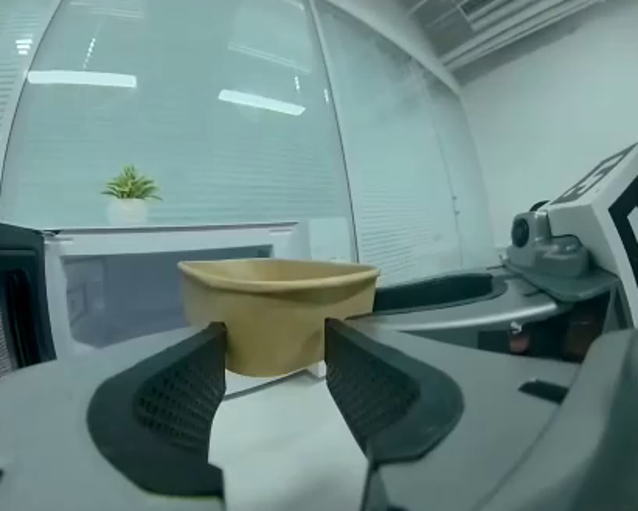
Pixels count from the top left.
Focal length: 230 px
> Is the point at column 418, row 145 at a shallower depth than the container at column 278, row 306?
no
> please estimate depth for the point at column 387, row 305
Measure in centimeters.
about 17.6 cm
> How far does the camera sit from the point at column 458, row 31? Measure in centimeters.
about 179.4 cm
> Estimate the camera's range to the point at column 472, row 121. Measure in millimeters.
about 2206 mm
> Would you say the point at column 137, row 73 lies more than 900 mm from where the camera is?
no
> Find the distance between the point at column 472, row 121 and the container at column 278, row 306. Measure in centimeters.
about 311.3 cm
